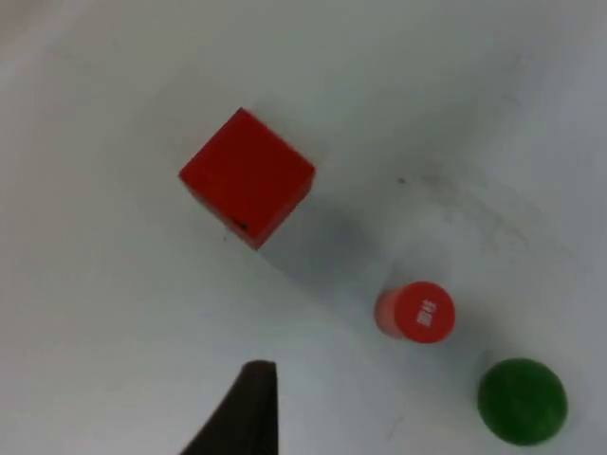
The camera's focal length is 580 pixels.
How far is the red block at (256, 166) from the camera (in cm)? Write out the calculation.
Real size ≈ 4.9 cm
Endpoints: (215, 214), (281, 139)
Size in the image = sqrt((281 - 215)^2 + (214 - 139)^2) = 100 px
Depth = focal length * real size / size in the image = 580 * 4.9 / 100 = 28.4 cm
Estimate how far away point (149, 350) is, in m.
0.31
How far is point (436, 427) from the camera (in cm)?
31.6
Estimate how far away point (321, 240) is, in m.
0.33
